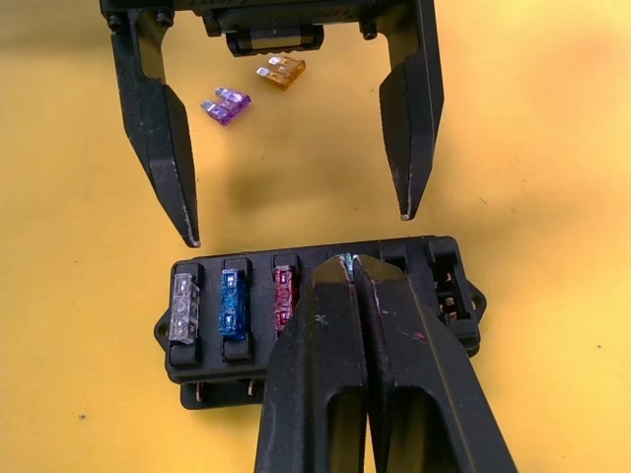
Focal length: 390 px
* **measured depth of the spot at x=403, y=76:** 12.3 cm
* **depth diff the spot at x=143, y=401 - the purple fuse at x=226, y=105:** -5.1 cm
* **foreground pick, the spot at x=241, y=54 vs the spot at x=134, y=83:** the spot at x=134, y=83
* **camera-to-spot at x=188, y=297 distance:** 11.2 cm
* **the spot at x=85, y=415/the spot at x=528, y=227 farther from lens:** the spot at x=528, y=227
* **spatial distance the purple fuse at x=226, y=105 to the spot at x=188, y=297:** 10.2 cm
